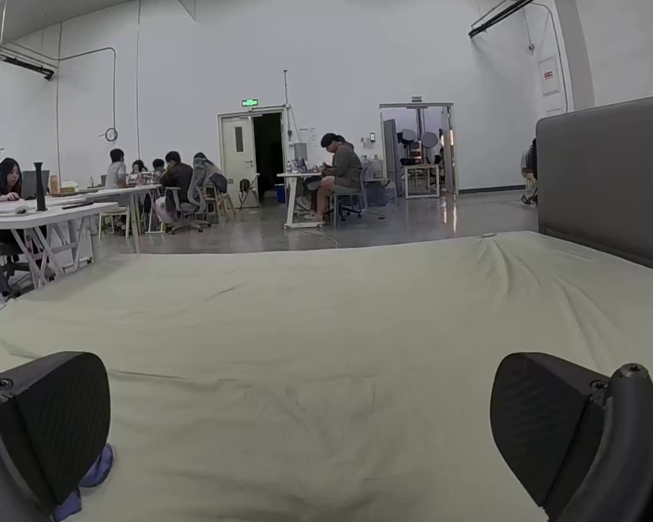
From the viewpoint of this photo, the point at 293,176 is 4.38 m away.
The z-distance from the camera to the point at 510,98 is 6.68 m.
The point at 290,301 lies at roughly 0.90 m from the camera.
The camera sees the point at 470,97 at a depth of 6.68 m.
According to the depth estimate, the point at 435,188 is 7.32 m from the camera.
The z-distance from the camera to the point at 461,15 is 6.09 m.
